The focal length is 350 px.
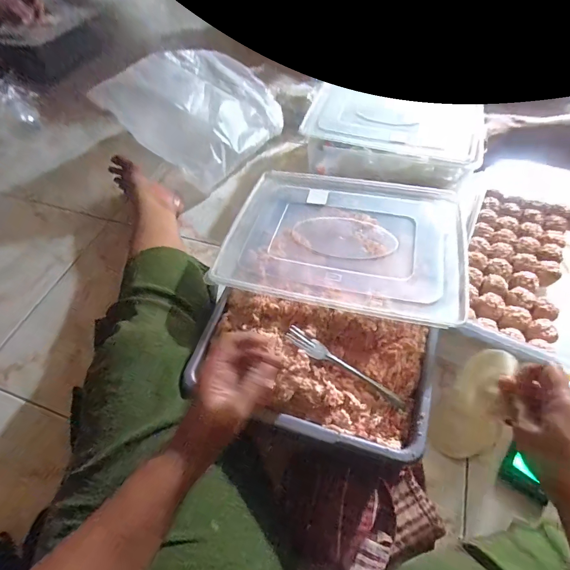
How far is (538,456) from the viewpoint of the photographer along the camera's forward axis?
0.992 feet

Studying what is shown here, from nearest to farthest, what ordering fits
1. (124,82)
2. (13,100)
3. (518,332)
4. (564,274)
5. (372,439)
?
1. (372,439)
2. (518,332)
3. (564,274)
4. (124,82)
5. (13,100)

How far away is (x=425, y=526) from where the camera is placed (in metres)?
0.434

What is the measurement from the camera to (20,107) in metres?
1.051

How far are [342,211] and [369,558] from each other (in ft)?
1.614

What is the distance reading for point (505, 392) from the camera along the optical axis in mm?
346

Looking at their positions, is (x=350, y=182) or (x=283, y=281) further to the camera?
(x=350, y=182)

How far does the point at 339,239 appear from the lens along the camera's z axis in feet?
1.813

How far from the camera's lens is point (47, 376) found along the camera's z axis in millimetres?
588

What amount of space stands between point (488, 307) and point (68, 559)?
55.8cm

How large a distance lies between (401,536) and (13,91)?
1.429m

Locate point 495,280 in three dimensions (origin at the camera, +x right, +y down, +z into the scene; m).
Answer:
(0.328, -0.007, 0.539)

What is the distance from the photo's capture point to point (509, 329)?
49.1 centimetres

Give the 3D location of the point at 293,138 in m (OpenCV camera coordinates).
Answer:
(0.022, -0.388, 0.917)

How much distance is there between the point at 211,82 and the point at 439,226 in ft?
2.221

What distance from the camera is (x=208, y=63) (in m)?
0.891

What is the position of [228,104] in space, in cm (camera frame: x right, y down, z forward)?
(-13.7, -43.7, 83.5)

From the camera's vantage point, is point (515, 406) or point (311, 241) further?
point (311, 241)

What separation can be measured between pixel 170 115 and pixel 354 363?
2.195 feet

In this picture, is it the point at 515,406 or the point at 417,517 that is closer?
the point at 515,406

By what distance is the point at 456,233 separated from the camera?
0.531 m

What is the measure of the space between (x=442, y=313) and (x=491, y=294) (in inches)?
5.41

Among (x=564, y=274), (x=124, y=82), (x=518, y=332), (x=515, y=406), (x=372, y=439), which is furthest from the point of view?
(x=124, y=82)
